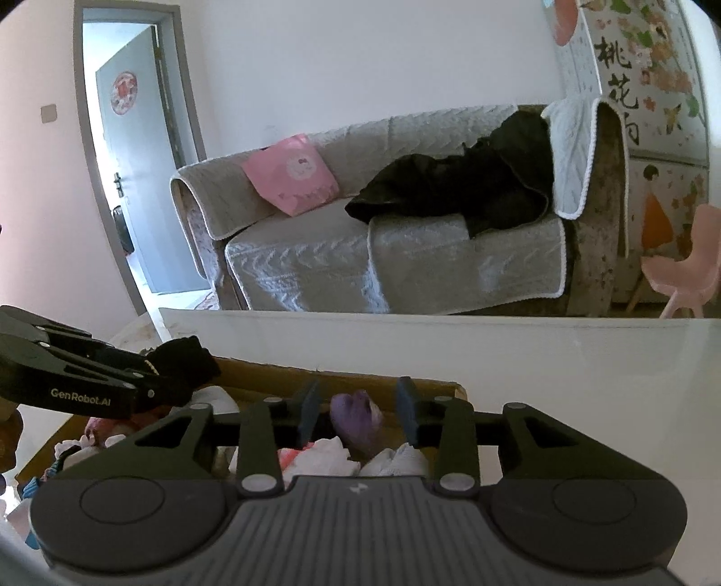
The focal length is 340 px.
what depth is pixel [535, 236] at
I need it in meters. Round it.
=> 0.79
Determine the additional camera distance of pixel [344, 78] over pixel [441, 274]. I need it in meters. Round it.
=> 0.42
Where along the depth axis is pixel [333, 320], counting from the camera? I need it in meters. Round it.
=> 0.39
From where this photo was taken, how far away is pixel [228, 244]? I need it in meters. Round it.
=> 1.20
